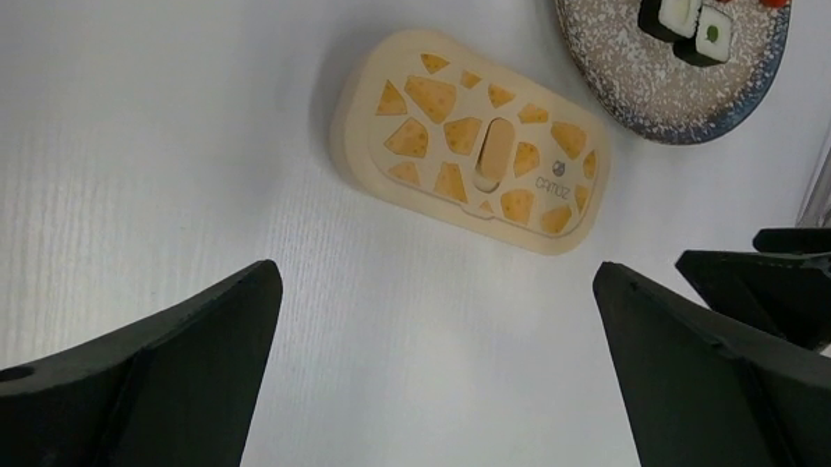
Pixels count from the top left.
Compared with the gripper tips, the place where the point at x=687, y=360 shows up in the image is lower.
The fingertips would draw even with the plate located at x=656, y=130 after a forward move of 24.8 cm.
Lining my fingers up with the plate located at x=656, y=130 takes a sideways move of 16.8 cm to the right.
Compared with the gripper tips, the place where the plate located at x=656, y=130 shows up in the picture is higher.
